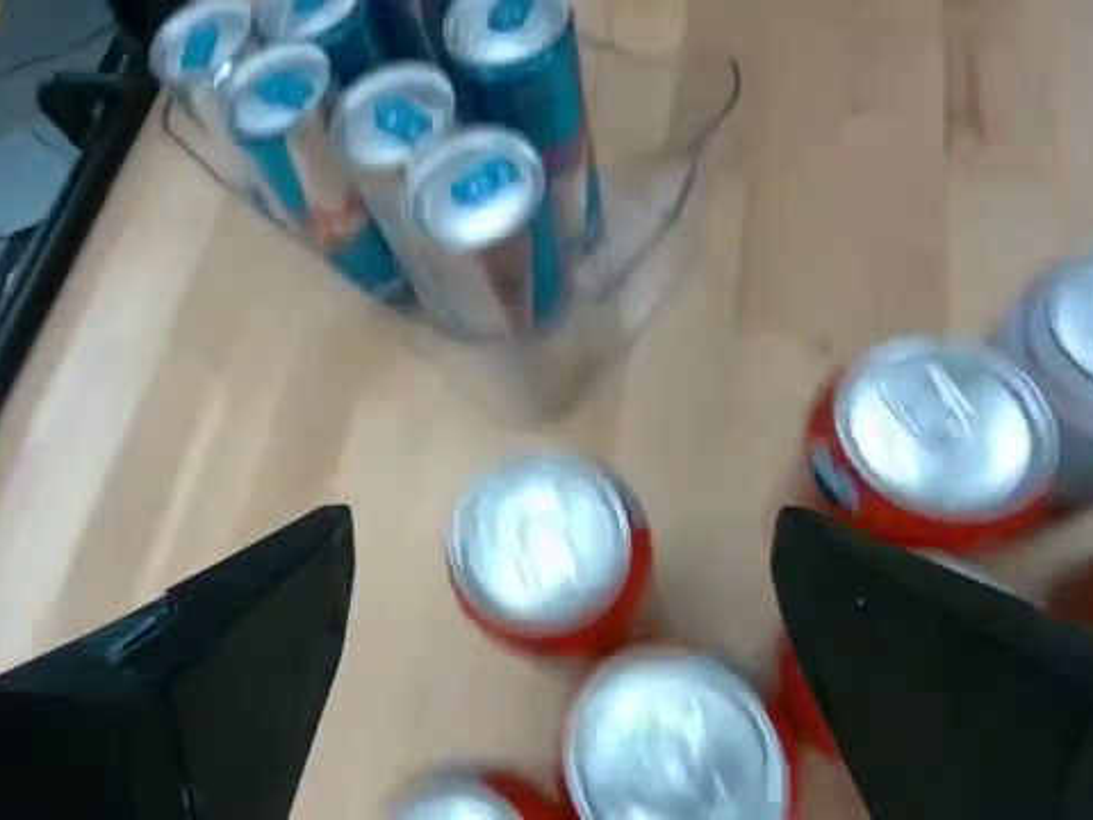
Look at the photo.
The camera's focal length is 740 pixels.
Input: Can the hand, opened 10 cm, get around the red can?
Output: Yes
